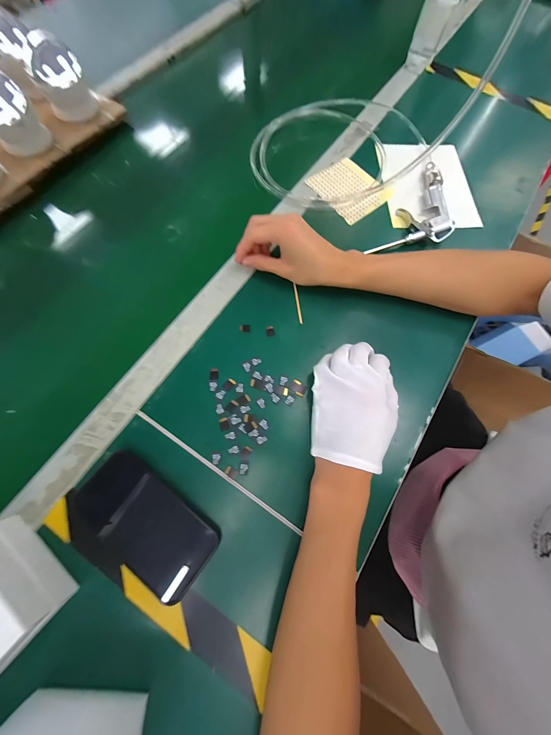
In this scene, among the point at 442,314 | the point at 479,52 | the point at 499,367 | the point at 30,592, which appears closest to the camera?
the point at 30,592

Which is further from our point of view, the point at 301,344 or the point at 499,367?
the point at 499,367

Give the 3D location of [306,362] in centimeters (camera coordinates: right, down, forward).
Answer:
(4.1, -0.6, 32.2)

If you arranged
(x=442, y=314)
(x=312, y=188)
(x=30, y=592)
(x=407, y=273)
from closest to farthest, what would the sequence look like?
1. (x=30, y=592)
2. (x=407, y=273)
3. (x=442, y=314)
4. (x=312, y=188)

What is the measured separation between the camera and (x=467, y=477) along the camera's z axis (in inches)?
13.34

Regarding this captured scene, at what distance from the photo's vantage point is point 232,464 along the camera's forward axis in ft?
0.929

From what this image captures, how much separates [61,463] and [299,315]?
329 millimetres

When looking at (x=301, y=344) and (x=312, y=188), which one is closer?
(x=301, y=344)

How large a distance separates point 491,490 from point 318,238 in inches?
14.65

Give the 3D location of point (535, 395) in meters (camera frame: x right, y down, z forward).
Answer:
(0.705, 0.077, 0.676)

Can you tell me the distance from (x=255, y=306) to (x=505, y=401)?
803 mm

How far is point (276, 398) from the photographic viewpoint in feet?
1.006

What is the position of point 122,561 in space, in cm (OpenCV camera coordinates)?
(-15.1, 19.1, 24.6)

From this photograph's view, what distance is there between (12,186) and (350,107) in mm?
583

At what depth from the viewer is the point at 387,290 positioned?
0.338m

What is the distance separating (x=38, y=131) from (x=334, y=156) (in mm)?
487

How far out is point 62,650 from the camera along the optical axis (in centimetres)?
23.5

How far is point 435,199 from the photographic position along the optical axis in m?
0.394

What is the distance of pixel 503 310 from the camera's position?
12.81 inches

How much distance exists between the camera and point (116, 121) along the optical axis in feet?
1.471

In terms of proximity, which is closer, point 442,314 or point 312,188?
point 442,314

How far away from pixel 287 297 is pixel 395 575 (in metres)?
0.489

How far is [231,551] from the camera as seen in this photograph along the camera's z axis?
294mm
